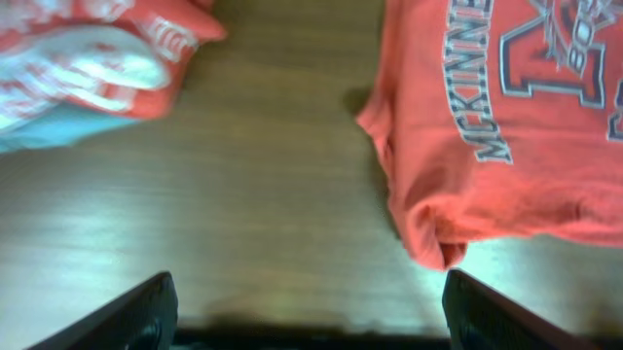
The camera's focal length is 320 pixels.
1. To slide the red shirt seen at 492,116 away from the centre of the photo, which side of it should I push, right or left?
left
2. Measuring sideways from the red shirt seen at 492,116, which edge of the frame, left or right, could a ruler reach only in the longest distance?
left
